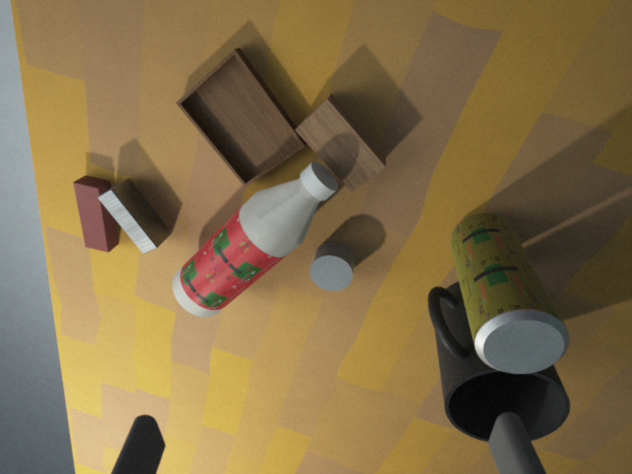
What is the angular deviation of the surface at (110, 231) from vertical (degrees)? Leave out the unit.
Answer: 1
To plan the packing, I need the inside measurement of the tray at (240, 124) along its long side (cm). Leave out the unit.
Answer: 8.4
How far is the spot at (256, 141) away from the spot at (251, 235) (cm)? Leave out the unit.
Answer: 8.3
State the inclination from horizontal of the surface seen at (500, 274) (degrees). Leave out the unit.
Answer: 90
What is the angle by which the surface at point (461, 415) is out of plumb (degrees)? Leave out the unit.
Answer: 0
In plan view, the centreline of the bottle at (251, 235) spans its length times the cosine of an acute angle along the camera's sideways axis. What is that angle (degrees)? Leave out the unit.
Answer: 46
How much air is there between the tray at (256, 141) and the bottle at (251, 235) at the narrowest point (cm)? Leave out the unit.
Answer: 1.0
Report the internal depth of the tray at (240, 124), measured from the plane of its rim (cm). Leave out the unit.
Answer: 1.0
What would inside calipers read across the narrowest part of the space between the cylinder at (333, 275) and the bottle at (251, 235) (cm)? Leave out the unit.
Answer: 2.3
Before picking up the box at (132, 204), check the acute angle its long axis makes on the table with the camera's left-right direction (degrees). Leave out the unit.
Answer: 62
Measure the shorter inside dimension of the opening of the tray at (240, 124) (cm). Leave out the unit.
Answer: 6.3
